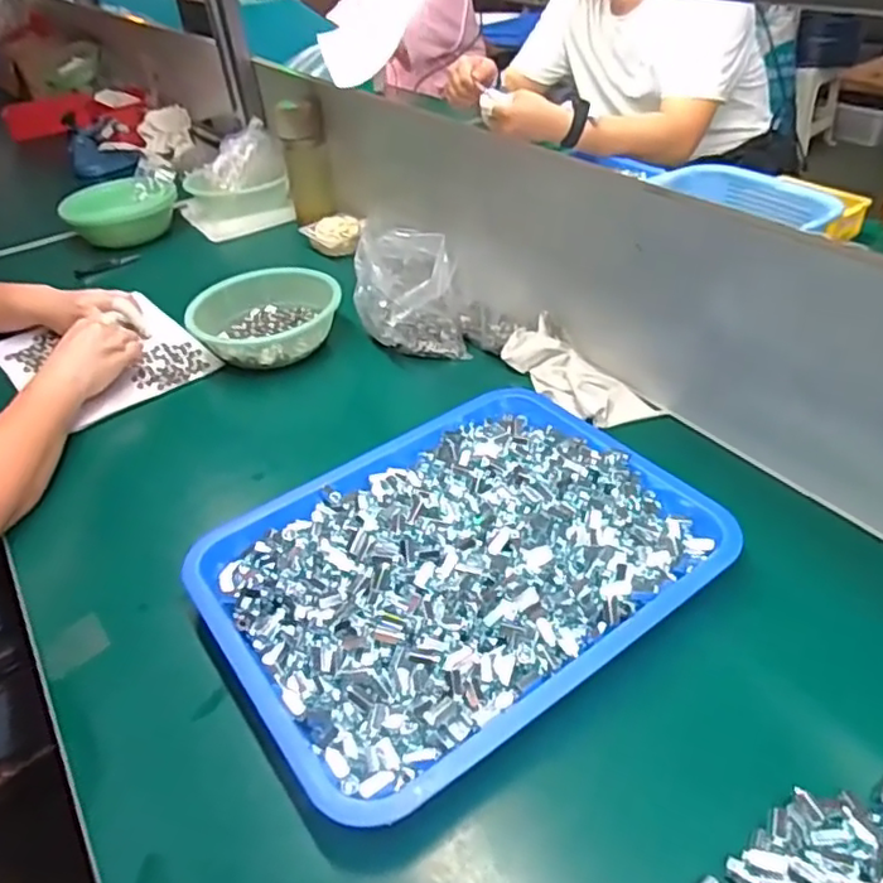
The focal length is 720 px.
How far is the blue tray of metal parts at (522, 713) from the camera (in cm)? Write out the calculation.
Endpoints: (290, 769), (726, 509)
Real span ≈ 41.6 cm
Span in pixels = √((726 − 290)² + (769 − 509)²) = 508 px
Distance from the camera = focal length × real span / span in pixels = 720 × 41.6 / 508 = 59.0 cm
